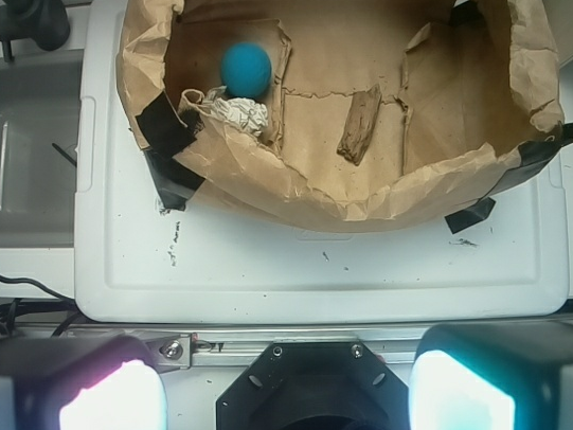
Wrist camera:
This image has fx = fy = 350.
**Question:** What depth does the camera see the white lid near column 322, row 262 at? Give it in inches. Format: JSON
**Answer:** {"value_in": 11.1}

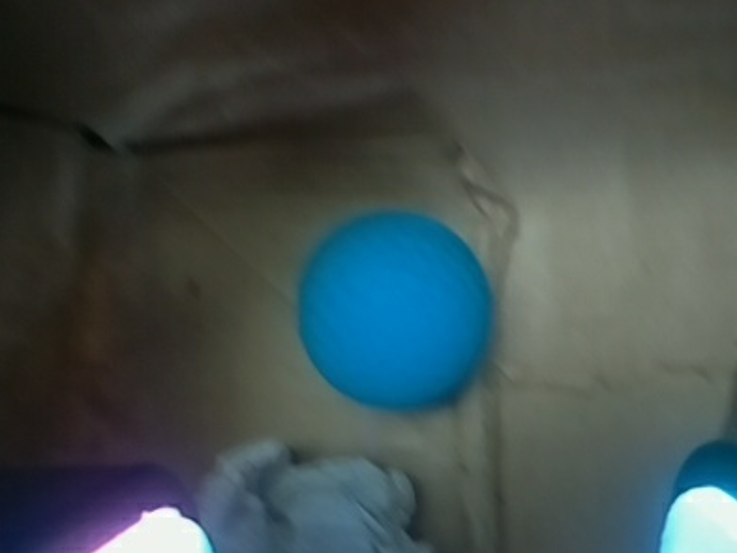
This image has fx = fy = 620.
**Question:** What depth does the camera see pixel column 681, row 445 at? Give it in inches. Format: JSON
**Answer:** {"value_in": 5.6}

